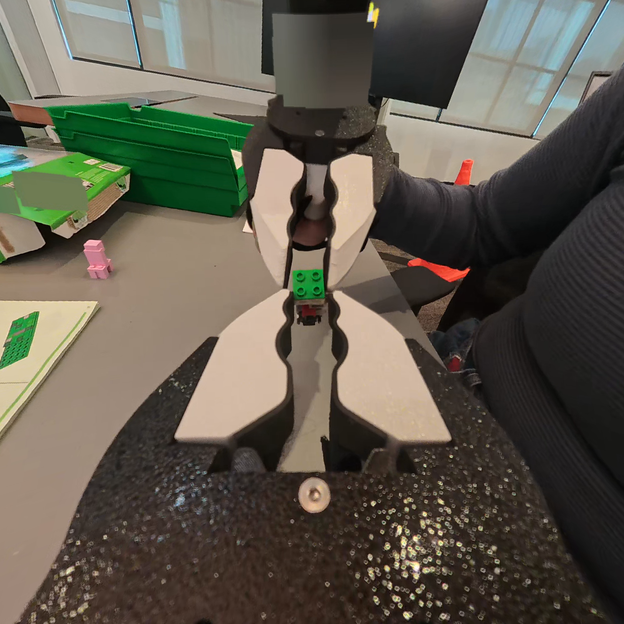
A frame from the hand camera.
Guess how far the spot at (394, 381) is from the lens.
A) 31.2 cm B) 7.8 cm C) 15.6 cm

B) 7.8 cm

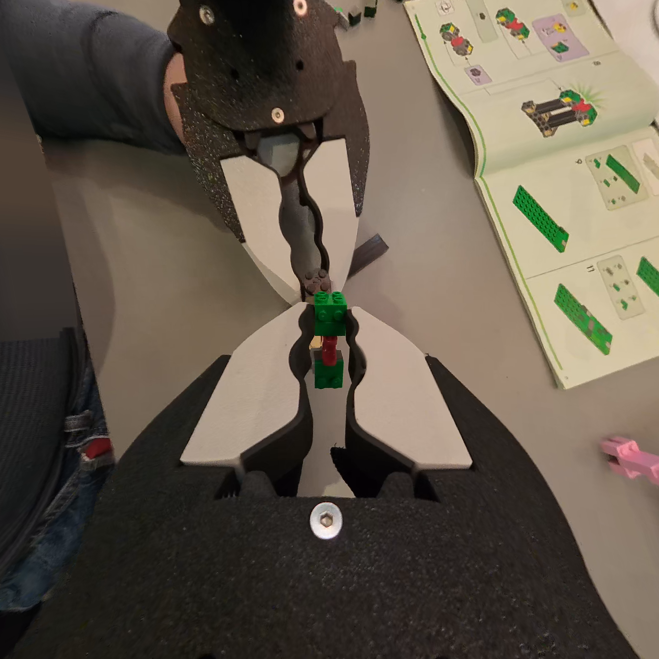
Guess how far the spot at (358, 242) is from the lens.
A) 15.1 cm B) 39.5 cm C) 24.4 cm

C) 24.4 cm

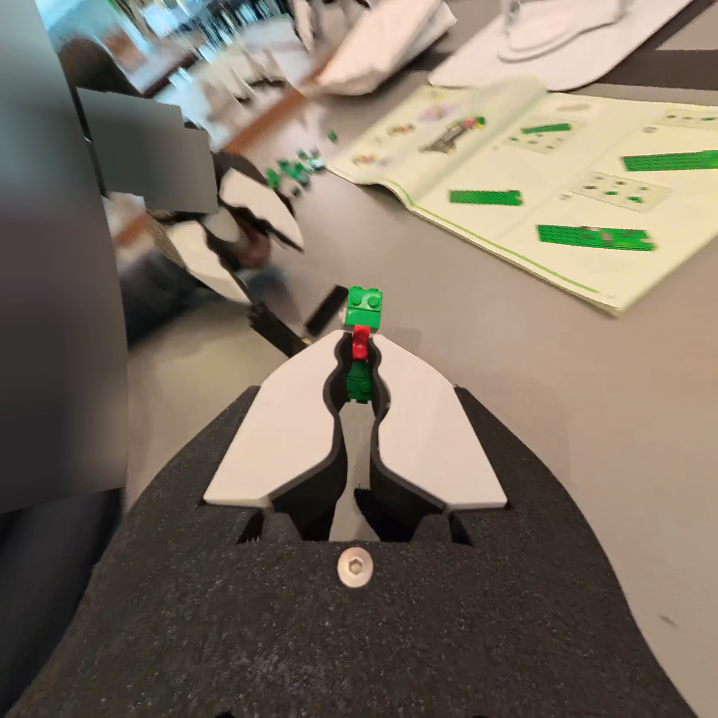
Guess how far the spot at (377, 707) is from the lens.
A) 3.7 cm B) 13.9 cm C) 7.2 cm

A) 3.7 cm

